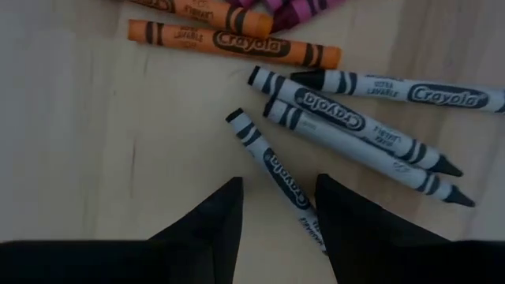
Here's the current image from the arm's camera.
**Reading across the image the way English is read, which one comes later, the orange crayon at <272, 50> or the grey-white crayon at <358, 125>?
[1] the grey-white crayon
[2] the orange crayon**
[1] the grey-white crayon

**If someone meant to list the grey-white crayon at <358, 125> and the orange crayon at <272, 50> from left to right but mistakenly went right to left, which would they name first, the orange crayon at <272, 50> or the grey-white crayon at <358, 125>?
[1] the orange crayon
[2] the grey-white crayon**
[2] the grey-white crayon

